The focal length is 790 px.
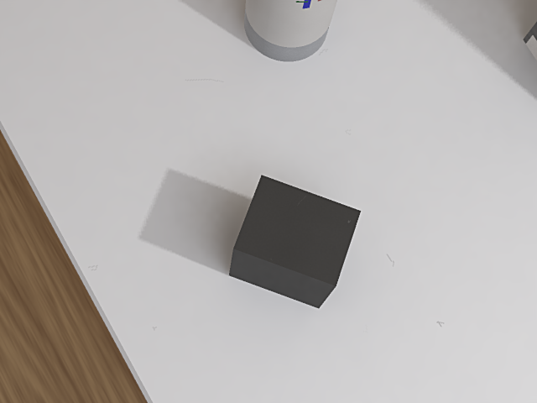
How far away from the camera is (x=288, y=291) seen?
359 millimetres

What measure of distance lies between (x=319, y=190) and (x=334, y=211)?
0.055 metres

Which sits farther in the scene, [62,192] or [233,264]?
[62,192]

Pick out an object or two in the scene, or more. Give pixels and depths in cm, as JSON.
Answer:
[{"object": "block", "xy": [293, 242], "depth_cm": 32.7}]

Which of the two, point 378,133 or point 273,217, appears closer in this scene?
point 273,217

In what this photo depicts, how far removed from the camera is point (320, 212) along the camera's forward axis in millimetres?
332

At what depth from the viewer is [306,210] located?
33.2 centimetres

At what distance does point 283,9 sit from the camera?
36.3cm

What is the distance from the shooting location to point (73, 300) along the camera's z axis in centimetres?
96.5

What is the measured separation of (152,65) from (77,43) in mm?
40

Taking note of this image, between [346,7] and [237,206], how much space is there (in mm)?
127

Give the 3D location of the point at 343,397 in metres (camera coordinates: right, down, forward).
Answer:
(0.034, 0.088, 0.357)

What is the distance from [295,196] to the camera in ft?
1.094

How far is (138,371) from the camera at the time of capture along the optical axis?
1.158ft

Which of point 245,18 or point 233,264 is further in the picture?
point 245,18

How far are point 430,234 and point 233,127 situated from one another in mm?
110

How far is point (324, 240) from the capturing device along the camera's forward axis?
32.9 centimetres

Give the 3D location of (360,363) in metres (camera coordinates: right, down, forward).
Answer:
(0.042, 0.074, 0.363)
